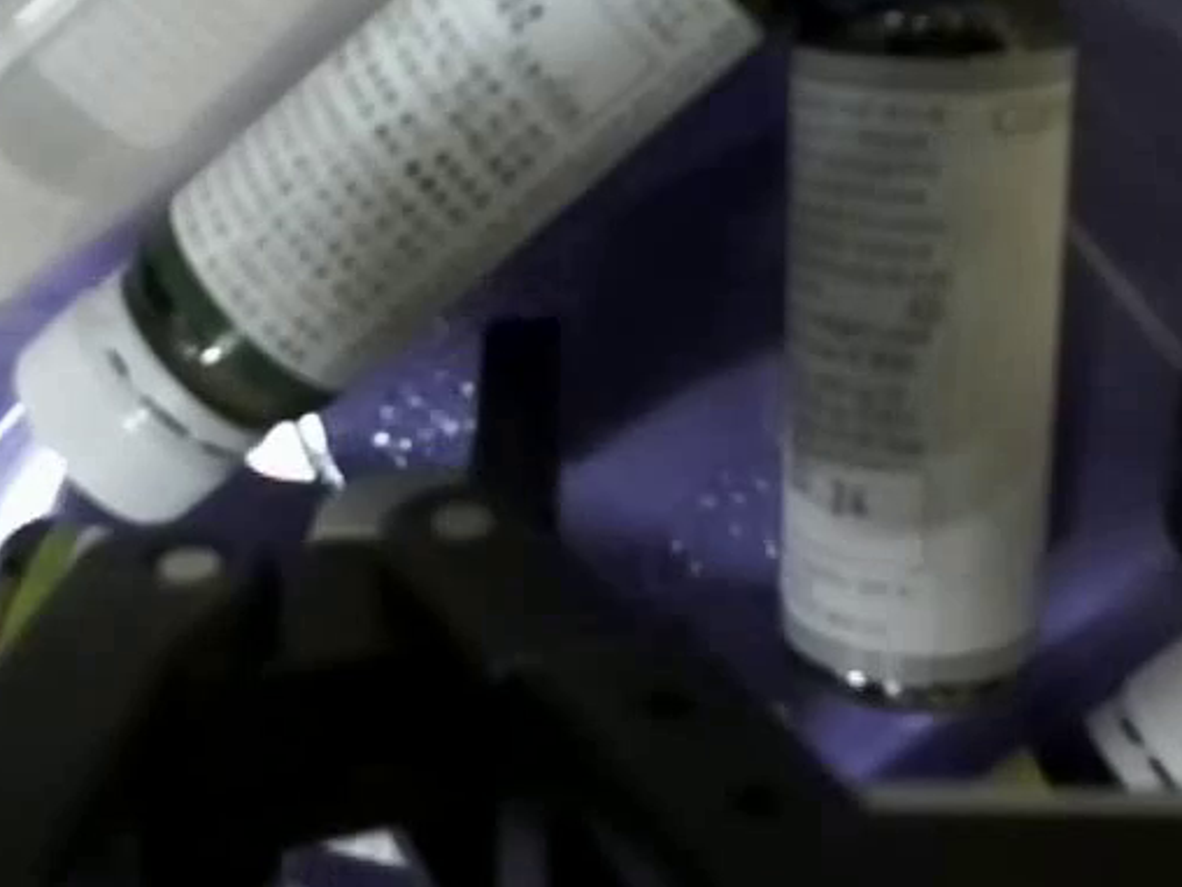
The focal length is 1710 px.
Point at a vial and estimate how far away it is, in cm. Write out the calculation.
Position in the image: (938, 57)
Edges: (790, 252), (1064, 259)
Size in the image = sqrt((1064 - 790)^2 + (259 - 252)^2) = 274 px
True size ≈ 2.4 cm
Depth = focal length * true size / size in the image = 1710 * 2.4 / 274 = 15.0 cm
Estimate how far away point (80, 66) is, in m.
0.17
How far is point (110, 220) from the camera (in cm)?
17.6
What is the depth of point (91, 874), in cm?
9.0
